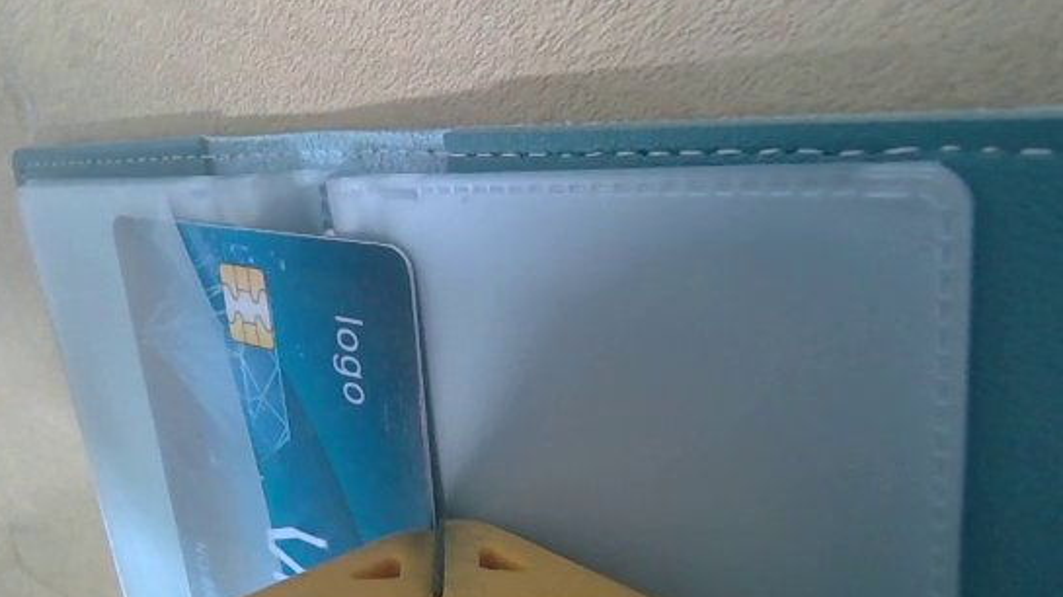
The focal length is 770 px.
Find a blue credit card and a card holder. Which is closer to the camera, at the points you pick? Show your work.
Blue credit card: pixel (314, 311), depth: about 9.3 cm
Card holder: pixel (697, 369), depth: about 7.2 cm
Comparison: 7.2 < 9.3
Closer: card holder
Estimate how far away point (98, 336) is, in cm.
12.9
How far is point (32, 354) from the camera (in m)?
0.175
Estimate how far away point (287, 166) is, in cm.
9.6
